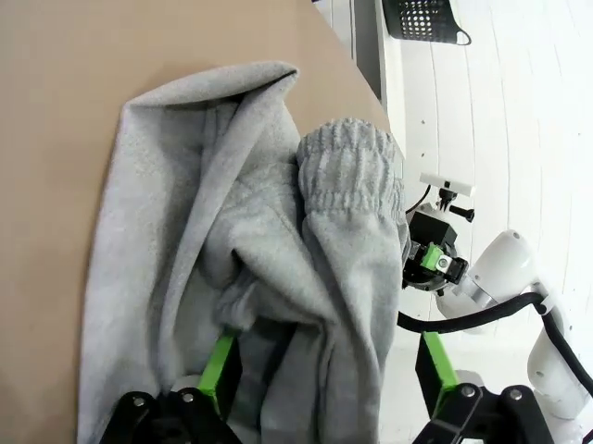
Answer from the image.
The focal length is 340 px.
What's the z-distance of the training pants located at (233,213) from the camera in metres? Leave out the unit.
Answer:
0.117
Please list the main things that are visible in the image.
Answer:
Grey garment, tan surface, gripper fingers, white robotic arm, black cable, dark basket
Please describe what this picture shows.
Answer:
A gripper with green-tipped fingers is positioned over a crumpled grey garment on a tan surface, with a white robotic arm and a dark perforated basket in the background.
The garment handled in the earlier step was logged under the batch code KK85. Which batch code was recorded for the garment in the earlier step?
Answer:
KK85
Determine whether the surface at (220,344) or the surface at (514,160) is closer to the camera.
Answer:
surface at (220,344)
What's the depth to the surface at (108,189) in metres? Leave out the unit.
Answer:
0.097
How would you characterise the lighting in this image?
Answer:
The scene is brightly lit, and the white background appears very bright.
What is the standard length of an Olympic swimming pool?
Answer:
An Olympic swimming pool is 50 metres long.
